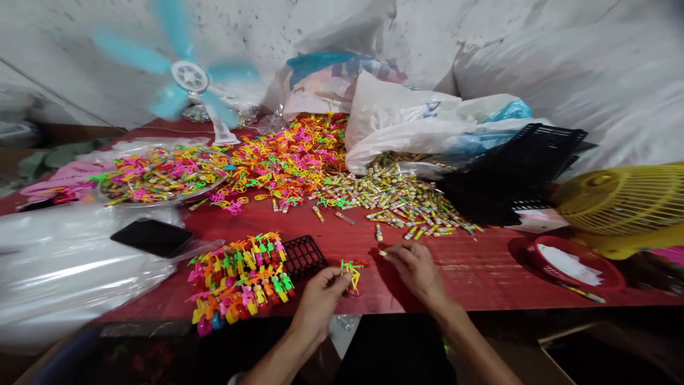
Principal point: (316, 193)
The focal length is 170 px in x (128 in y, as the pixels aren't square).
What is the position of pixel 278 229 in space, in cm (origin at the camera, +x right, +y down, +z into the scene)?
(-9.5, 12.0, 42.8)

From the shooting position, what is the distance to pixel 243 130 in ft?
2.664

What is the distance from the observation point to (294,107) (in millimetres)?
615

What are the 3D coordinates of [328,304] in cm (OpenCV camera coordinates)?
(1.9, 21.2, 24.3)

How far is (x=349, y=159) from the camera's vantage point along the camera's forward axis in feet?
1.699

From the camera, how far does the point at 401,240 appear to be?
0.426 metres

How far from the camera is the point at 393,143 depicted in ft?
1.415

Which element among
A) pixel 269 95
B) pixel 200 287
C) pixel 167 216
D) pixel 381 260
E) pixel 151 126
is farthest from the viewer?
pixel 269 95

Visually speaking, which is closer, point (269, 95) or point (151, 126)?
point (151, 126)

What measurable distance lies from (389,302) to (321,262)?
15.7 centimetres

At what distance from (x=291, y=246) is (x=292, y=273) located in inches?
2.94

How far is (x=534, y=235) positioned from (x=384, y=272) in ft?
1.577

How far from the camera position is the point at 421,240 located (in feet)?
1.429

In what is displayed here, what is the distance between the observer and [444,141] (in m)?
0.417

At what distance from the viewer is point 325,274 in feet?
0.976

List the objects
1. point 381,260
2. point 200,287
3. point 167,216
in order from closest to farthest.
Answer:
1. point 200,287
2. point 381,260
3. point 167,216

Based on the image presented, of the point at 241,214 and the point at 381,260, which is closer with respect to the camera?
the point at 381,260

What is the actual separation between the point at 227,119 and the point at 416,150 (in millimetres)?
728

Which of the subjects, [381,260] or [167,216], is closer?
[381,260]

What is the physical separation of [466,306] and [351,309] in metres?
0.228

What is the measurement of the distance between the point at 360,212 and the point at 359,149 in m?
0.233

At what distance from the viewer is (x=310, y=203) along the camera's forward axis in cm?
50.2

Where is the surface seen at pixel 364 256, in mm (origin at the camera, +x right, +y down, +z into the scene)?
(113, 193, 391)
